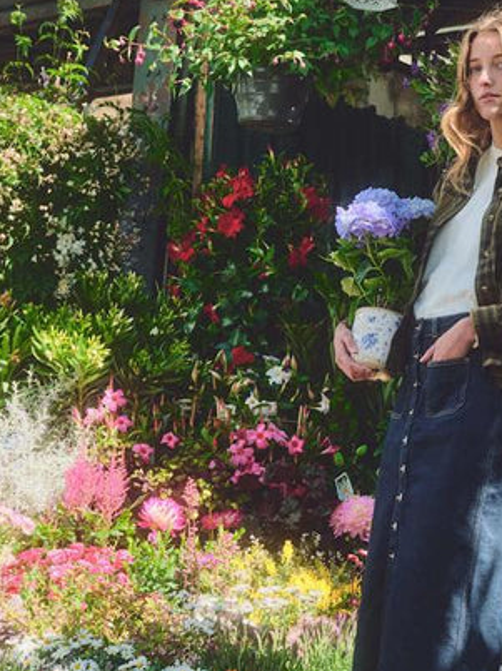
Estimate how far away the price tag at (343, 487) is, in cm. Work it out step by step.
Opposite edges: (340, 473), (347, 500)
Real size ≈ 12.5 cm
Size in the image = √((347 - 340)² + (500 - 473)²) = 28 px
Focal length ≈ 1290 px
Distance = focal length × real size / size in the image = 1290 × 12.5 / 28 = 575.9 cm
